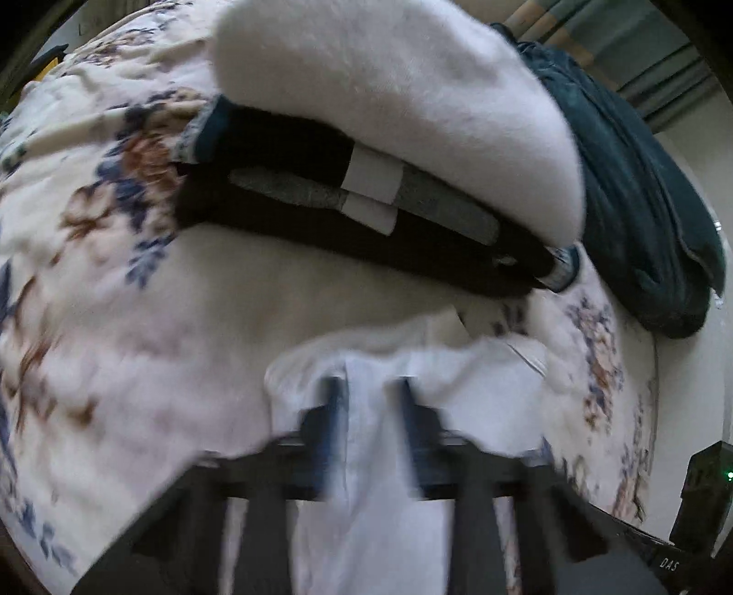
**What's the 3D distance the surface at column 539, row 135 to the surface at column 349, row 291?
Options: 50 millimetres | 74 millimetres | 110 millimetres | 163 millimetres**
163 millimetres

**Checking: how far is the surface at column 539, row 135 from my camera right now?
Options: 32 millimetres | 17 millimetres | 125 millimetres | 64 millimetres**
125 millimetres

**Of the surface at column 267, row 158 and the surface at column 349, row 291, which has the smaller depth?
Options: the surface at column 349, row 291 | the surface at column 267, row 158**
the surface at column 267, row 158

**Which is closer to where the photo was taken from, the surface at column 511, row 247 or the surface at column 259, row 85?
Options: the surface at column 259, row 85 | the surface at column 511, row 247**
the surface at column 259, row 85

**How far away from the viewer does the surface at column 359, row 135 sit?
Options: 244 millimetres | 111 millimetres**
111 millimetres

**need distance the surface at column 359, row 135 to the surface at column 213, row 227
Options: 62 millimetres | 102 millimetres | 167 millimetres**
102 millimetres

